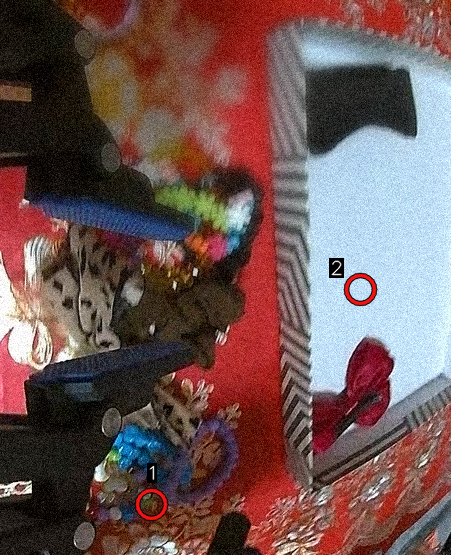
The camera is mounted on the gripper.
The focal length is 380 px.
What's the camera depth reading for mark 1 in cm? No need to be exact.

approx. 24 centimetres

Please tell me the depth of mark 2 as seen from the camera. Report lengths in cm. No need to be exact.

approx. 28 centimetres

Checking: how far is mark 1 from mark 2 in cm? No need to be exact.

approx. 23 centimetres

